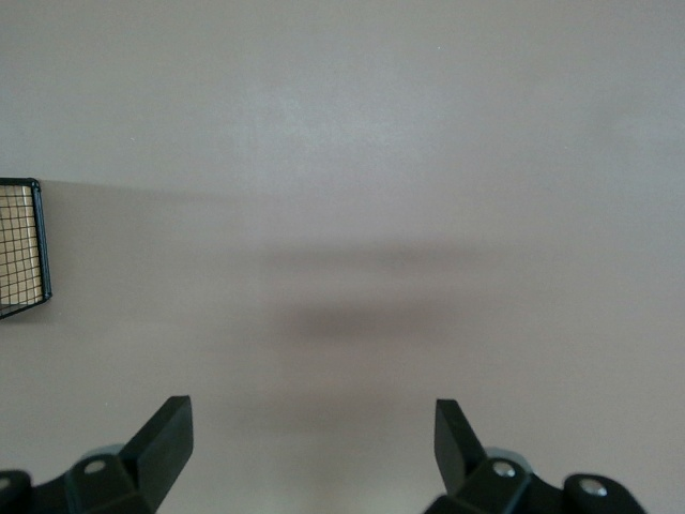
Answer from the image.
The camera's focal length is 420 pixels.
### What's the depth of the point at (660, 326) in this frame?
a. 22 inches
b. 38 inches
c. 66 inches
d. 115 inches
a

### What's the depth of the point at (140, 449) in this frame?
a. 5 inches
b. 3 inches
a

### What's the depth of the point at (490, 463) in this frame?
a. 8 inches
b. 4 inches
b

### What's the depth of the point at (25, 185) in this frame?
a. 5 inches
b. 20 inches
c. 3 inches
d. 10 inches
b

